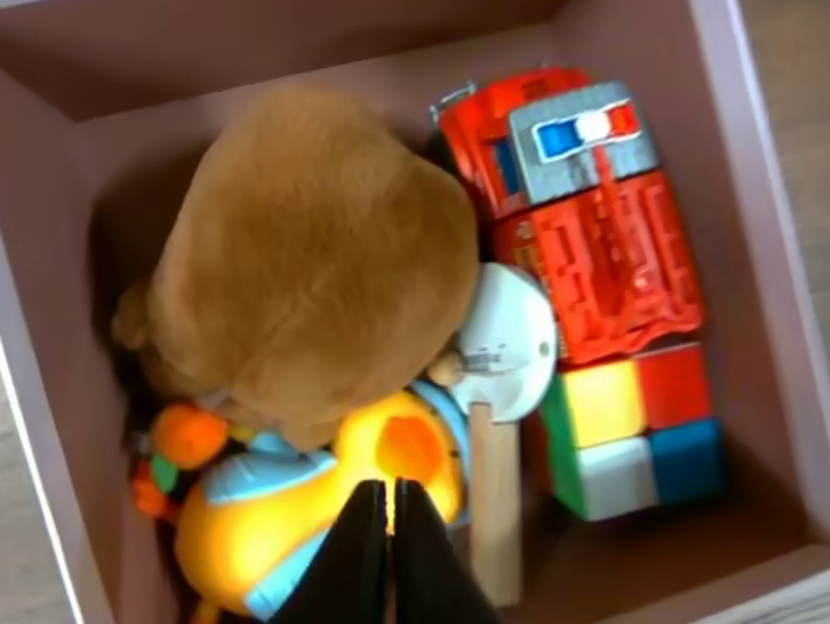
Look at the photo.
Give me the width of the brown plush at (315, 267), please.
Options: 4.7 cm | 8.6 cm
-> 8.6 cm
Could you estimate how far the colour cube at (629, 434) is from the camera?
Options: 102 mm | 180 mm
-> 180 mm
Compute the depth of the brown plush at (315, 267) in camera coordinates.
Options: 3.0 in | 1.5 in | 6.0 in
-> 6.0 in
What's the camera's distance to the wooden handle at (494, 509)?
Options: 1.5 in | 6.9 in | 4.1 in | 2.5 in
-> 6.9 in
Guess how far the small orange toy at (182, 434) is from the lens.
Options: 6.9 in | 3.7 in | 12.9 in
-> 6.9 in
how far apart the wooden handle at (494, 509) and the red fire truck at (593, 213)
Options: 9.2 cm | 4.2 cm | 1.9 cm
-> 9.2 cm
